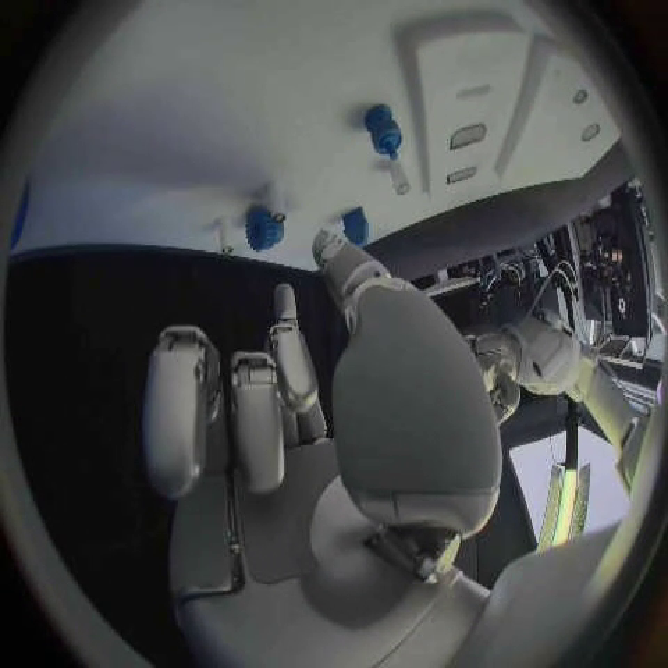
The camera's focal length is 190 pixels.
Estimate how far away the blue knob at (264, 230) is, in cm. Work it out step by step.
Real size ≈ 2.4 cm
Opposite edges: (264, 208), (264, 249)
Size in pixels = 249 - 208 = 41 px
Depth = focal length · real size / size in pixels = 190 · 2.4 / 41 = 11.1 cm
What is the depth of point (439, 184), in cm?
11.3
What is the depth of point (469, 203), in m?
0.155
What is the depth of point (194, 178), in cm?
7.0
